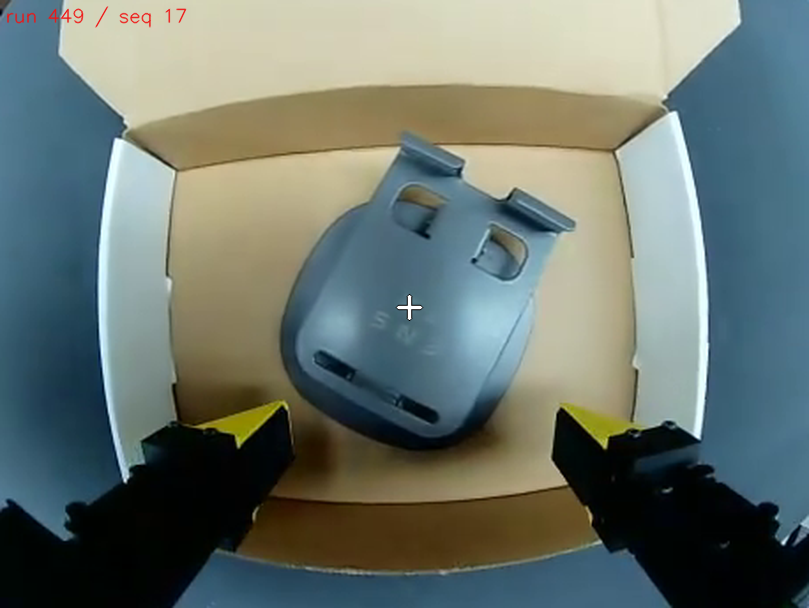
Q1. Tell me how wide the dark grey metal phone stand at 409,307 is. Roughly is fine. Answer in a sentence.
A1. For the dark grey metal phone stand at 409,307, the width is 8 centimeters.

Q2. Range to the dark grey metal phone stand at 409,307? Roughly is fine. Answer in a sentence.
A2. Relative to the camera, the dark grey metal phone stand at 409,307 sits at a depth of 11 centimeters.

